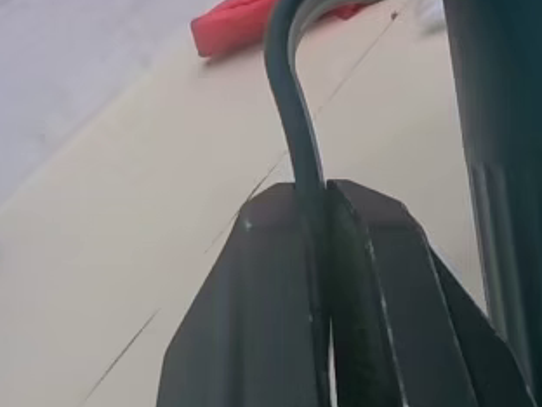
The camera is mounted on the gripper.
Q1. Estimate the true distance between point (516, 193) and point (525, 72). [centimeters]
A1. 1.6 cm.

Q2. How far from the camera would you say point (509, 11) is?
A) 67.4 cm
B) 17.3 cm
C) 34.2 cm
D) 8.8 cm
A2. D

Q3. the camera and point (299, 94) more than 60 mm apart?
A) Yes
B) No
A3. A

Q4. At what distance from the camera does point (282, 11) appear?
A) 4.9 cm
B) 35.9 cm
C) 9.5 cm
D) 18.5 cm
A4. C

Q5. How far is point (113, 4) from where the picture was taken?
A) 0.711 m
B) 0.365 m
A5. A

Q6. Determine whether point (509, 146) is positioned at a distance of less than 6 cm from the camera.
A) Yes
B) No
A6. B

